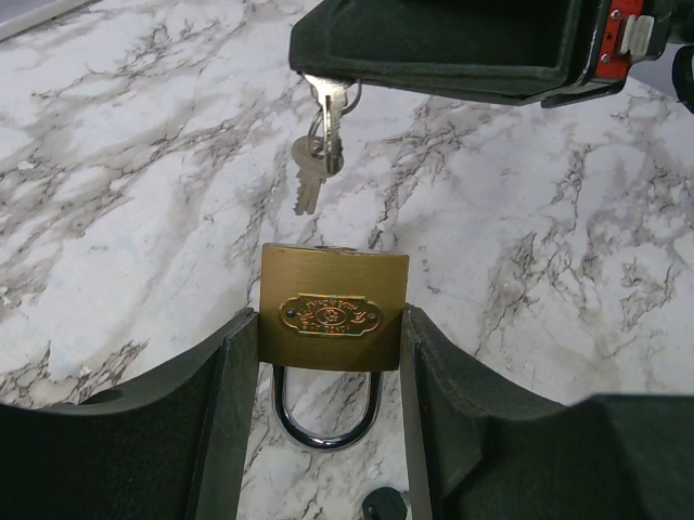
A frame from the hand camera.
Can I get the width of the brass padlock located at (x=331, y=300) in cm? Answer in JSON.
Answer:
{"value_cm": 4.5}
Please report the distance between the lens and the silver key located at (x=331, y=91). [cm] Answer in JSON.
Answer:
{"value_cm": 13.9}
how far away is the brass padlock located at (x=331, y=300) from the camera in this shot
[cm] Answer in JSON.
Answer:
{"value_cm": 13.3}
